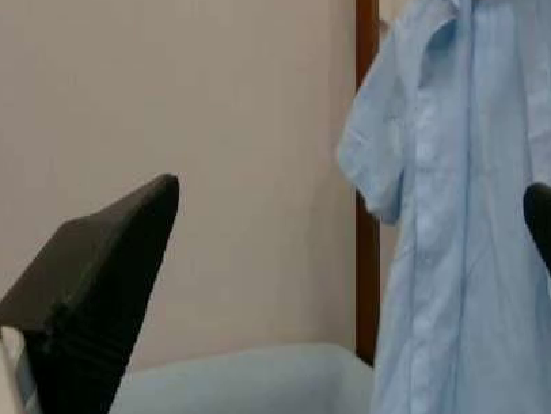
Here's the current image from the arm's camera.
Input: In this picture, how far from the camera is the spot at <202, 238>? No need to be exact. Answer in a sentence.
Output: The spot at <202, 238> sits about 0.70 meters away.
Input: What's the range from the camera to the spot at <10, 40>? No need to be exact. Answer in a sentence.
Output: The camera is 0.53 meters from the spot at <10, 40>.
Input: Where along the depth axis is the spot at <40, 224>, counting from the camera? No need to be exact. Tell me briefly.
Output: About 0.54 meters from the camera.
Input: Now find how far the spot at <41, 140> is from the spot at <63, 124>. No need to be exact. Tell me briefly.
Output: 0.03 meters
